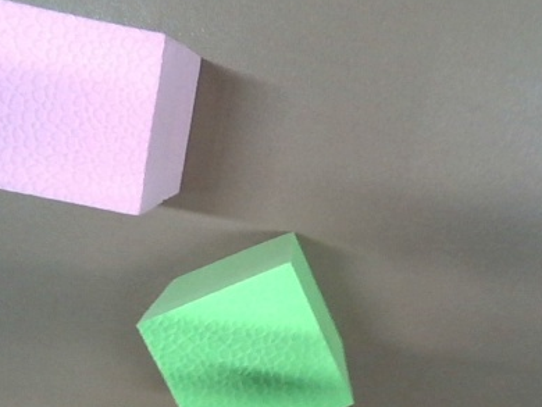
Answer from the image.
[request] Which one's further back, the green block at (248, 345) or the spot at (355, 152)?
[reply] The spot at (355, 152)
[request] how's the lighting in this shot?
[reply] it's a bit dim and uneven, with soft shadows across the surface.
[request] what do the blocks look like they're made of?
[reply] they look like they're made of foam, with a bumpy texture on top.
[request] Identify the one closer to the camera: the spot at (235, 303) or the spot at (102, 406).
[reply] The spot at (235, 303)
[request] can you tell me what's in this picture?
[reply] a pink block and a green block with textured tops are sitting on a plain grey-brown surface, both partly cut off by the edge of the picture.
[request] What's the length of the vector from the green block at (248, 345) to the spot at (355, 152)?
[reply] 10.0 centimeters
